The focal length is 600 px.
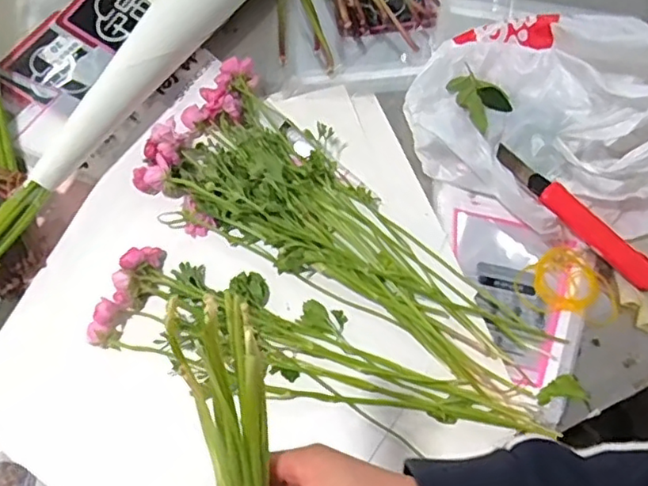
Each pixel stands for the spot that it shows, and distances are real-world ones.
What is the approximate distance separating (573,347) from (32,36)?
0.729 metres

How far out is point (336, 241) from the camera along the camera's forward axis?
2.019ft

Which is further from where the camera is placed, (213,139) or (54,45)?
(54,45)

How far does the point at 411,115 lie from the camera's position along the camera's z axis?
26.48 inches

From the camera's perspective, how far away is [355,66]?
0.728m

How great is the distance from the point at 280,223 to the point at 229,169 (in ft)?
0.306

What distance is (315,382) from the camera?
58.4cm

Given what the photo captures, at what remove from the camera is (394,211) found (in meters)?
0.644

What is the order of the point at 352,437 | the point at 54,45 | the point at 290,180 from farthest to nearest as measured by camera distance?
the point at 54,45
the point at 290,180
the point at 352,437

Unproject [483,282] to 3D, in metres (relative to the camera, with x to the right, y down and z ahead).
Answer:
(0.168, 0.041, 0.627)

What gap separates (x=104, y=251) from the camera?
25.04 inches

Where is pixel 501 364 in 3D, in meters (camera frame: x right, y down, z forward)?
(0.176, 0.121, 0.592)

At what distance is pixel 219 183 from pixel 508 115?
1.076 ft

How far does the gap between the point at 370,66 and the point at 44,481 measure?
1.879ft

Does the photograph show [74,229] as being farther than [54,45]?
No

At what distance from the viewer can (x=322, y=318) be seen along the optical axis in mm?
601

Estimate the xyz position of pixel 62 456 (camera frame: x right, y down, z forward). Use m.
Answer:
(-0.253, 0.207, 0.578)

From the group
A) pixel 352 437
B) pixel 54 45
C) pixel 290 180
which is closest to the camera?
pixel 352 437

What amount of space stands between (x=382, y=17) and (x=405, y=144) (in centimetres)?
18.5

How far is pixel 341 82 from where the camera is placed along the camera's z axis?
28.17 inches

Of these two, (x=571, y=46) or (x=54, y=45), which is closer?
(x=571, y=46)

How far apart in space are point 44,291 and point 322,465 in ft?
1.384

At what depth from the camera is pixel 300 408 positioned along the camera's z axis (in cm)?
58.1
